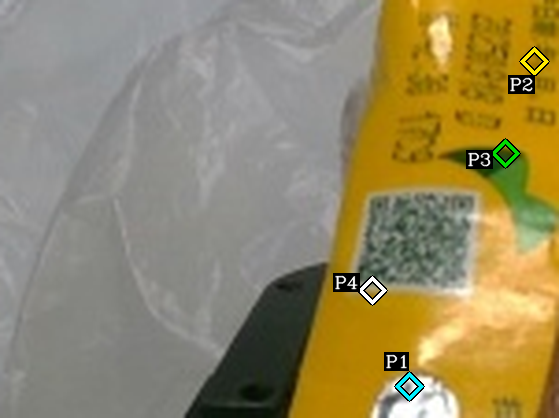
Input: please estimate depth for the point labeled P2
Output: In this image, the depth of the point labeled P2 is roughly 3in.
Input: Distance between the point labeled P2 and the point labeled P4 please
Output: As the crow flies, the point labeled P2 to the point labeled P4 is 1in.
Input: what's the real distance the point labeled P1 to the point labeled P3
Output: The Euclidean distance from the point labeled P1 to the point labeled P3 measures 1in.
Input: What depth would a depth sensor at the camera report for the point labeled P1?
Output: The camera is separated from the point labeled P1 by 2in.
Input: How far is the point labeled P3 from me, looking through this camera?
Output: The camera depth at the point labeled P3 is 3in.
